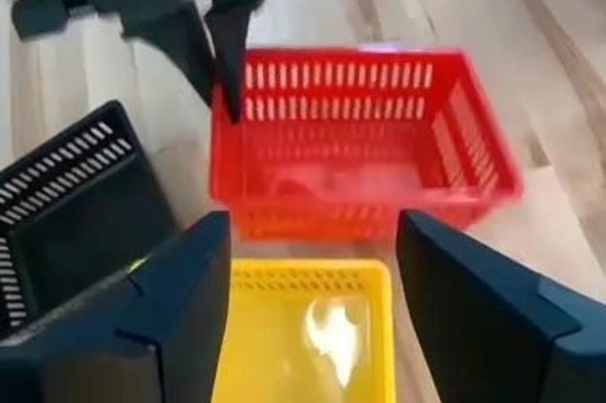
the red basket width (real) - 15 cm
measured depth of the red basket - 35 cm
